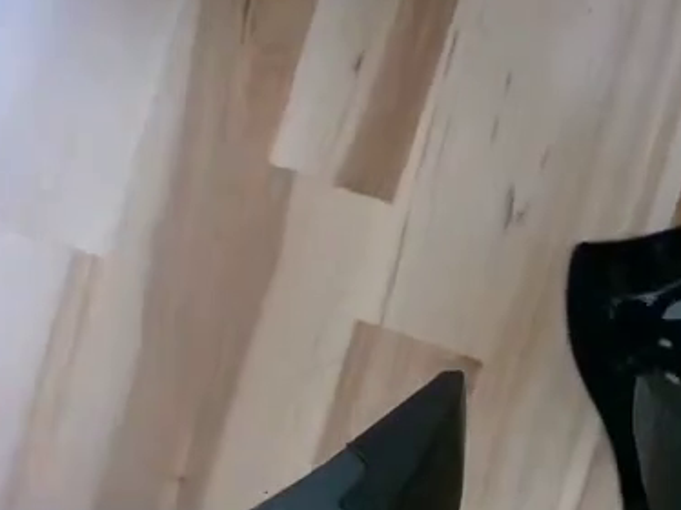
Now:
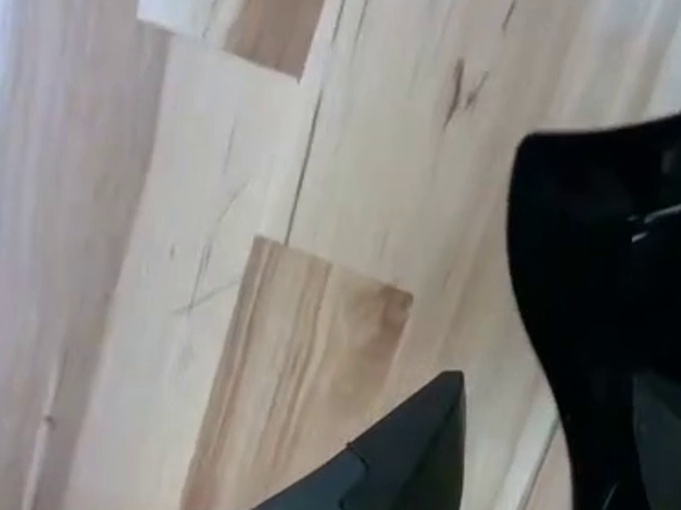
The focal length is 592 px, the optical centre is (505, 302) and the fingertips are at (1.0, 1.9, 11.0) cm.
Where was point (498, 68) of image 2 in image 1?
[538, 194]
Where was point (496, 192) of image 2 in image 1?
[543, 283]
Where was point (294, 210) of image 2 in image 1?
[386, 300]
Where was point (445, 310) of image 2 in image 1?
[506, 374]
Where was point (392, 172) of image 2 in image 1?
[463, 270]
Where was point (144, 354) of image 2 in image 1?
[264, 417]
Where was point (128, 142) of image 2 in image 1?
[258, 256]
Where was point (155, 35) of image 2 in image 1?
[282, 176]
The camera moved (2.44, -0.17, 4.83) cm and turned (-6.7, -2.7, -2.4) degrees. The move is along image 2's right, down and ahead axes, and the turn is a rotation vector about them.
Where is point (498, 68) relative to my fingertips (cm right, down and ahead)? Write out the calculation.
In image 1: (538, 194)
Lens distortion: small
Corrected for the turn = (538, 194) rotated by (6.7, 2.7, 2.4) degrees = (574, 122)
Parallax in x = 574 - 498 = 76 px
Pixels from centre = 574 - 505 = 69 px
Depth = (focal length * move right - pixels from centre * move ahead) / parallax = (592 * 2.44 - 69 * 4.83) / 76 = (1444.48 - 333.27) / 76 = 1111.21 / 76 = 14.6 cm
Right of the camera = (x - centre x) * depth / focal length = (498 - 505) * 14.6 / 592 = -0.2 cm
Down from the camera = (y - centre y) * depth / focal length = (68 - 302) * 14.6 / 592 = -5.8 cm
From the fingertips = (right, down, depth) - fingertips = (-0.2, -5.8, 14.6) - (1.0, 1.9, 11.0) = (-1.2, -7.7, 3.6) cm
Between the fingers? no
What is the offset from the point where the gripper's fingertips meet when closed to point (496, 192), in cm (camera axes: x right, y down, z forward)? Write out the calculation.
In image 1: (543, 283)
Lens distortion: small
Corrected for the turn = (543, 283) rotated by (6.7, 2.7, 2.4) degrees = (574, 215)
Parallax in x = 574 - 496 = 78 px
Pixels from centre = 574 - 505 = 69 px
Depth = (focal length * move right - pixels from centre * move ahead) / parallax = (592 * 2.44 - 69 * 4.83) / 78 = (1444.48 - 333.27) / 78 = 1111.21 / 78 = 14.2 cm
Right of the camera = (x - centre x) * depth / focal length = (496 - 505) * 14.2 / 592 = -0.2 cm
Down from the camera = (y - centre y) * depth / focal length = (192 - 302) * 14.2 / 592 = -2.6 cm
From the fingertips = (right, down, depth) - fingertips = (-0.2, -2.6, 14.2) - (1.0, 1.9, 11.0) = (-1.2, -4.5, 3.2) cm
Between the fingers? no
